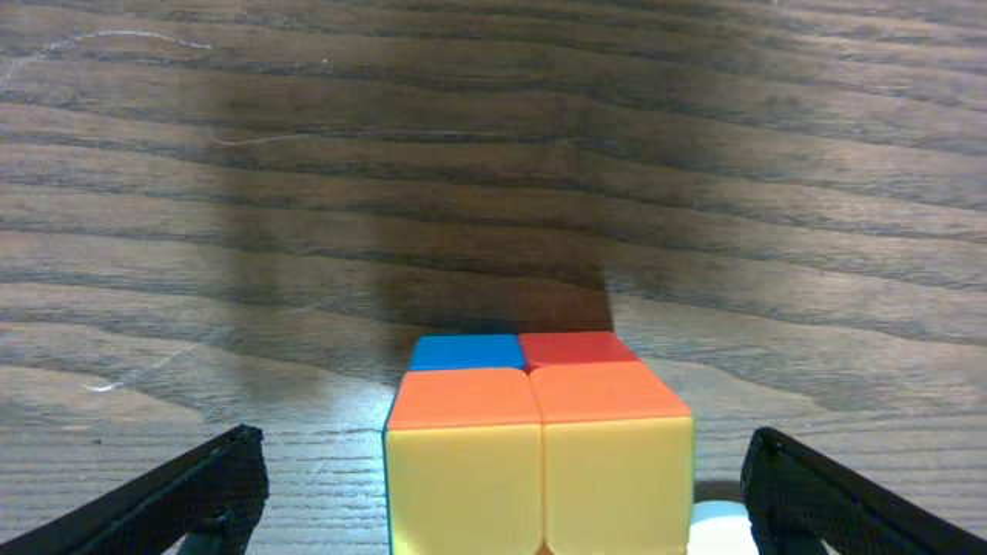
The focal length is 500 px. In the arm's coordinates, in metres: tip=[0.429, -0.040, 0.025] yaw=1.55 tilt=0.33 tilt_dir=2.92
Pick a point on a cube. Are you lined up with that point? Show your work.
Cube: pixel (537, 447)
Spot straight below the gripper: (493, 455)
Gap right in the picture ~ 0.006 m
Gap up in the picture ~ 0.009 m
Picture right, in the arm's axes = (cos(yaw), sin(yaw)) = (cos(1.55), sin(1.55)) = (0.021, 1.000)
Picture up, in the arm's axes = (-sin(yaw), cos(yaw)) = (-1.000, 0.021)
Move = gap right * picture right + gap up * picture up = 0.006 * (0.021, 1.000) + 0.009 * (-1.000, 0.021) = (-0.009, 0.006) m
Target = tip + move = (0.429, -0.040) + (-0.009, 0.006) = (0.420, -0.034) m
Length of the move = sqrt((-0.009)**2 + 0.006**2) = 0.011 m
Lined up (within 0.02 m)? 0.011 < 0.02, so yes
